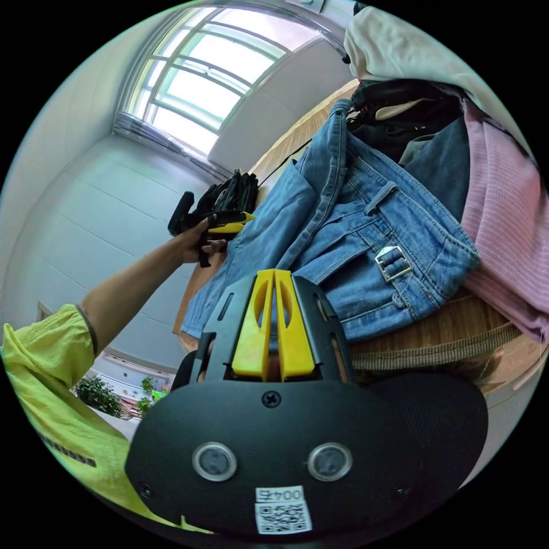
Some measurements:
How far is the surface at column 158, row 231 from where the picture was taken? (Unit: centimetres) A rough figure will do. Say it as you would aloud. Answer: one hundred eighty-two centimetres
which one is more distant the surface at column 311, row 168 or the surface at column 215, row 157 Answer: the surface at column 215, row 157
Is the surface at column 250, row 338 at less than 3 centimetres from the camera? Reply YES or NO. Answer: NO
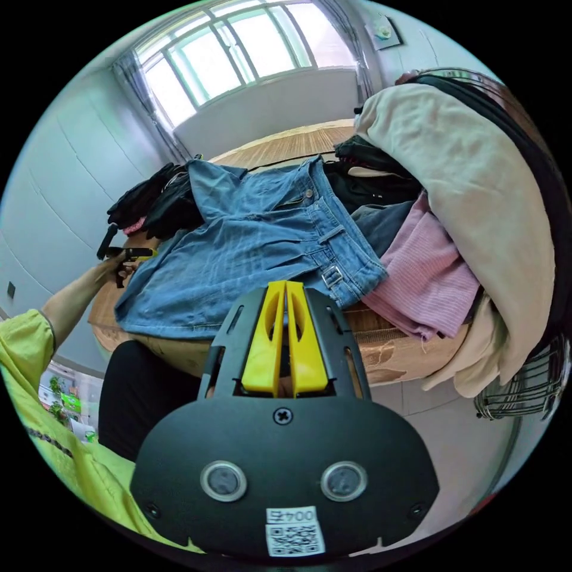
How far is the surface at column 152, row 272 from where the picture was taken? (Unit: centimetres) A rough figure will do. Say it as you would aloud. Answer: fifty-two centimetres
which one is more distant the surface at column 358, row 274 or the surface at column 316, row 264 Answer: the surface at column 316, row 264
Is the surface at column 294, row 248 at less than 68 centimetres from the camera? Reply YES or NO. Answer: YES
